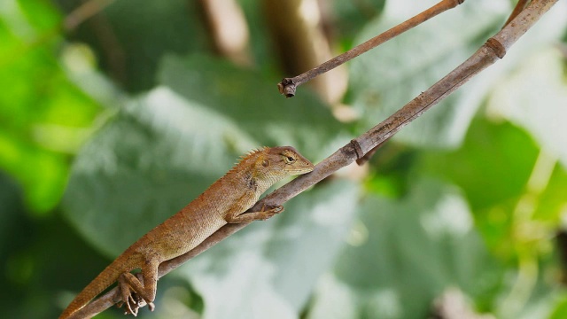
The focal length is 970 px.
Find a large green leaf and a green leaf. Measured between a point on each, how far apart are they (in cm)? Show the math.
Large green leaf: pixel (149, 166), depth ~ 39.7 cm
Green leaf: pixel (255, 104), depth ~ 41.6 cm
Offset in the image plane ~ 5.0 cm
Depth offset = 41.6 - 39.7 = 1.9 cm
Straight-line distance = sqrt(offset in the image plane**2 + depth offset**2) = sqrt(5.0**2 + 1.9**2) = 5.3 cm
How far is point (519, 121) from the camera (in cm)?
48.5
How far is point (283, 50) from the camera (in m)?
0.457
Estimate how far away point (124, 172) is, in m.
0.395
